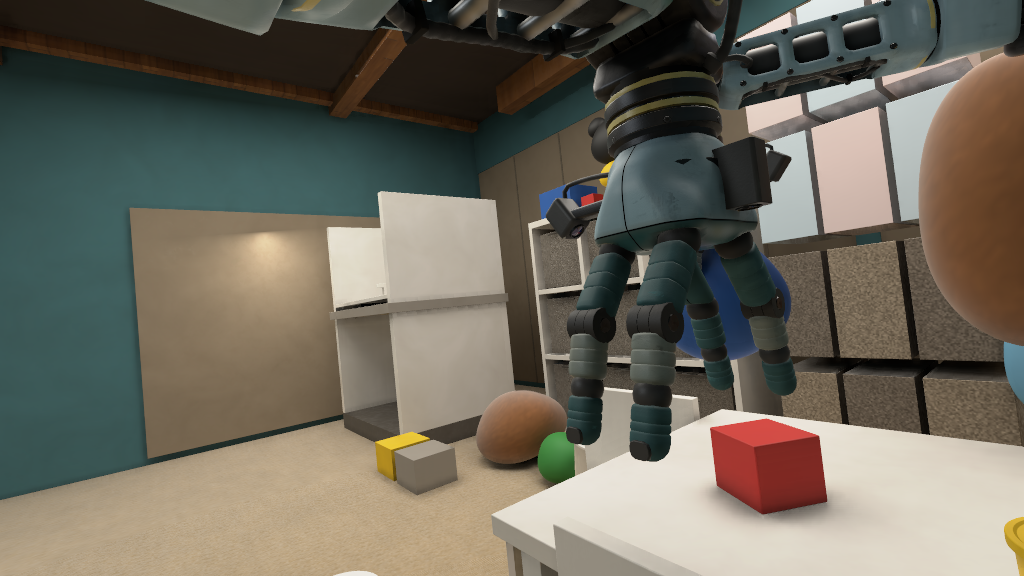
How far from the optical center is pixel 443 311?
2859 mm

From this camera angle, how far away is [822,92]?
5.385ft

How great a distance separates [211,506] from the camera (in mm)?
2178

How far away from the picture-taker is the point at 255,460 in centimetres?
287.2

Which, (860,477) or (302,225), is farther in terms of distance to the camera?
(302,225)

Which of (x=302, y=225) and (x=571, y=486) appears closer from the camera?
(x=571, y=486)

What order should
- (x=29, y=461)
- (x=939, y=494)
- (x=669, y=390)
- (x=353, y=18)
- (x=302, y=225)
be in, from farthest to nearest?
1. (x=302, y=225)
2. (x=29, y=461)
3. (x=939, y=494)
4. (x=669, y=390)
5. (x=353, y=18)

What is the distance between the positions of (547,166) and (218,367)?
3.08 meters

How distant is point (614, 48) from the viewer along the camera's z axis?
24.9cm

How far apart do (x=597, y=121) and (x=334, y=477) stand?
2.46m

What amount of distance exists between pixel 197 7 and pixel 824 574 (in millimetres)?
644

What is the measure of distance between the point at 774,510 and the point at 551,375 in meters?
2.37

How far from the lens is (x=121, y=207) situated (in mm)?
3052

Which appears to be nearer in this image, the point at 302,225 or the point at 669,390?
the point at 669,390

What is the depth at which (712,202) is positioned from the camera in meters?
0.21

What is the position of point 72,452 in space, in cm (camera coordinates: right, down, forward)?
(-275.1, 103.0, 280.1)

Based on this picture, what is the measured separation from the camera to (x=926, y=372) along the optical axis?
1.60 metres

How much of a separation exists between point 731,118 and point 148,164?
3.94 m

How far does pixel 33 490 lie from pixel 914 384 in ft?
14.66

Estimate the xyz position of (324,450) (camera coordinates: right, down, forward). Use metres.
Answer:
(-1.231, 1.067, 2.937)

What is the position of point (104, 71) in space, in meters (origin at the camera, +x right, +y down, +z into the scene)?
(-2.789, -1.482, 3.063)

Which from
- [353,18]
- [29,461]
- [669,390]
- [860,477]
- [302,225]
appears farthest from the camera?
[302,225]

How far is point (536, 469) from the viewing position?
2223 mm
